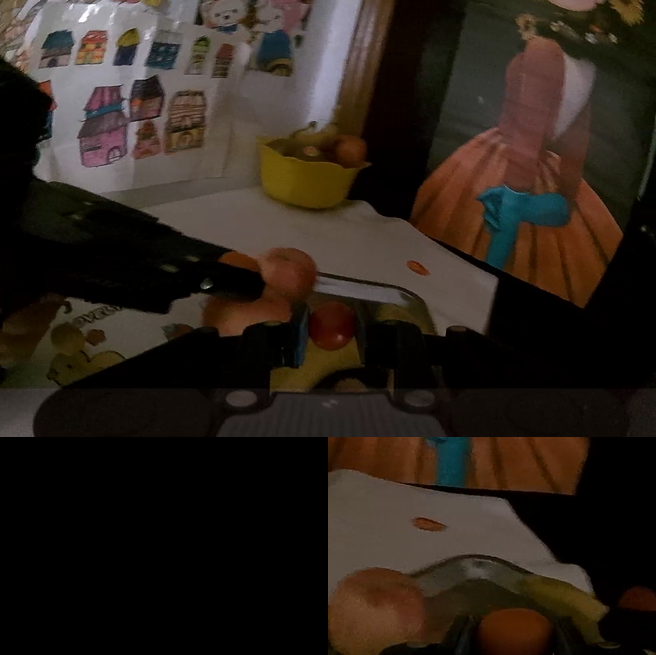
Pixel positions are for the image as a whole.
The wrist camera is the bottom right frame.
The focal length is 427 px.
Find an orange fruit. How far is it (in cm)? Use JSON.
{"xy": [514, 634], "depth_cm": 14.2}
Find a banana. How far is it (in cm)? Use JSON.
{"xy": [565, 596], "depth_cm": 28.5}
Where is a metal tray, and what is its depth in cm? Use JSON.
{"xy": [474, 569], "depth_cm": 37.0}
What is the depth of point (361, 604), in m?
0.215
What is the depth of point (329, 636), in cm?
22.3
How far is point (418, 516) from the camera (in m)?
0.482
